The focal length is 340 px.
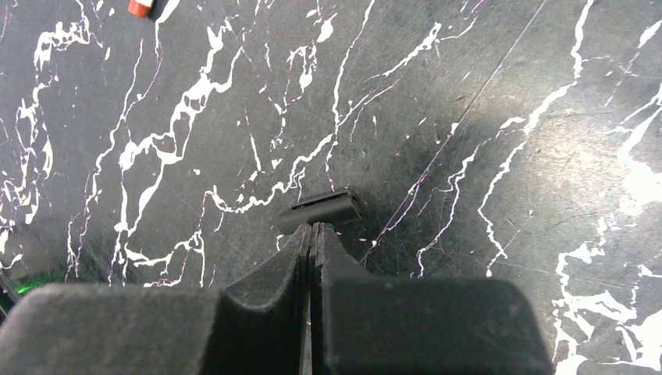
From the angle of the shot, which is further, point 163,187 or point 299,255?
point 163,187

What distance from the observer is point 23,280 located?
0.928ft

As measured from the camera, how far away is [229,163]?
17.8cm

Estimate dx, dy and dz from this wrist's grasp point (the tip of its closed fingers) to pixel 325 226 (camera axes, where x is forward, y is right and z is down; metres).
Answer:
(-0.004, 0.006, -0.002)

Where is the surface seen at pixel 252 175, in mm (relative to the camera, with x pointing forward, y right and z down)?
(173, -40, -8)

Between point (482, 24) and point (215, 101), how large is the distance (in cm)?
12.9

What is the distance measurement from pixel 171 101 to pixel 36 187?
0.16m

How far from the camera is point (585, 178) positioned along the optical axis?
0.12m

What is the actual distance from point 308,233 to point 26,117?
0.841 feet

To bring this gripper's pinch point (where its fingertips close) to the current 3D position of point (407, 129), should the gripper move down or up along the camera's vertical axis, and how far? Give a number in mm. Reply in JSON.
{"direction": "up", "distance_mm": 42}

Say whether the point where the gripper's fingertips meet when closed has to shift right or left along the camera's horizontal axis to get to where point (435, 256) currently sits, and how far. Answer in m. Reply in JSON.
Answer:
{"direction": "right", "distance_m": 0.051}

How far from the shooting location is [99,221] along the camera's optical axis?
23.0 centimetres

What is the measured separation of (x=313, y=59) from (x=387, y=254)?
3.65 inches

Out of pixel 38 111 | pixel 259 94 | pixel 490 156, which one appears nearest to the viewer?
pixel 490 156

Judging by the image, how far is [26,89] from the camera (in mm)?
246

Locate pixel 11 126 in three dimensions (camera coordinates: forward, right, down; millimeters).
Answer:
(260, -248, -50)

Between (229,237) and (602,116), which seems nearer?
(602,116)

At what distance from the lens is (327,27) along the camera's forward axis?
0.483ft

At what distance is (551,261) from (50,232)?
0.33m

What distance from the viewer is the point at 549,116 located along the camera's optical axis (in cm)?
11.8

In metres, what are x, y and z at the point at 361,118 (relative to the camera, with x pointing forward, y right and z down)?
(0.146, 0.013, -0.031)

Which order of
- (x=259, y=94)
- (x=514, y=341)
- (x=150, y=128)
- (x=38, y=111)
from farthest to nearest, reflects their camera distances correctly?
(x=38, y=111)
(x=150, y=128)
(x=259, y=94)
(x=514, y=341)

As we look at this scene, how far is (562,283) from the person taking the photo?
123mm

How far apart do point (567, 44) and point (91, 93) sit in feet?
0.84

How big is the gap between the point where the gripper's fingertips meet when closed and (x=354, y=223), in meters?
0.02

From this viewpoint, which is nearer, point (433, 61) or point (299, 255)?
point (299, 255)

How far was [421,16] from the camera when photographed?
131 millimetres
